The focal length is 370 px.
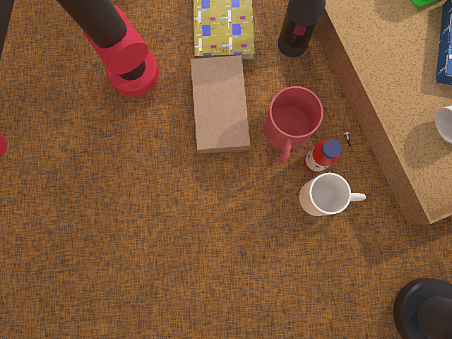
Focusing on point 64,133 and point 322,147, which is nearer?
point 322,147

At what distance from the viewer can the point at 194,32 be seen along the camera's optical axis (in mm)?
724

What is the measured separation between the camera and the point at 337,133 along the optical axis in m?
0.715

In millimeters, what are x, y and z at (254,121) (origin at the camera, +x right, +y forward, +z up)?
(56, 719, 94)

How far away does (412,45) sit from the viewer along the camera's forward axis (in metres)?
0.741

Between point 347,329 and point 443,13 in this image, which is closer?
point 347,329

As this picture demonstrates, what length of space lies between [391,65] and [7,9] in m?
0.664

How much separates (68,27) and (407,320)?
0.842m

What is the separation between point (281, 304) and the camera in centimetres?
66.3

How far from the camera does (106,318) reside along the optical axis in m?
0.659

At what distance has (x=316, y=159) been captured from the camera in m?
0.622

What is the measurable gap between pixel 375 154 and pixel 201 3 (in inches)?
17.81

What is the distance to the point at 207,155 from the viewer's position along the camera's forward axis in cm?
70.7

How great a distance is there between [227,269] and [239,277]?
1.04 inches

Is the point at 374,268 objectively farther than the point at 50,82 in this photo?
No

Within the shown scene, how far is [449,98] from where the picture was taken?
0.723 metres

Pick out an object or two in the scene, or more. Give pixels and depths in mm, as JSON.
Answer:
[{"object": "bottle", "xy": [323, 155], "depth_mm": 605}, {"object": "mug", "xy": [292, 119], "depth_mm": 715}]

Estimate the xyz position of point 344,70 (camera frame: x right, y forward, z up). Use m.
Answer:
(0.224, 0.696, 0.188)
